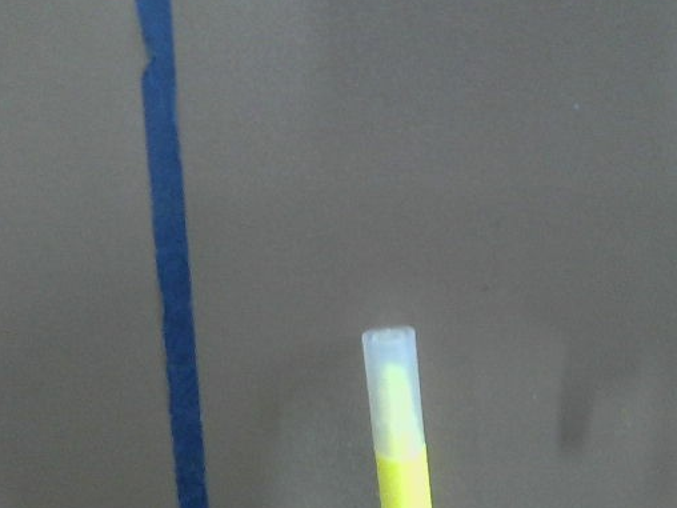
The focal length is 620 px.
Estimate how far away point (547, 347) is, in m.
0.184
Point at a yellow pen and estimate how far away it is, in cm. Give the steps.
Location: (389, 347)
Edge pixels: (377, 467), (426, 463)
Size in the image = √((426 - 377)² + (467 - 463)²) = 49 px
Real size ≈ 1.5 cm
Depth = focal length × real size / size in the image = 620 × 1.5 / 49 = 19.0 cm
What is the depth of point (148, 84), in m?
0.174
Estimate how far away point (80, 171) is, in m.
0.180
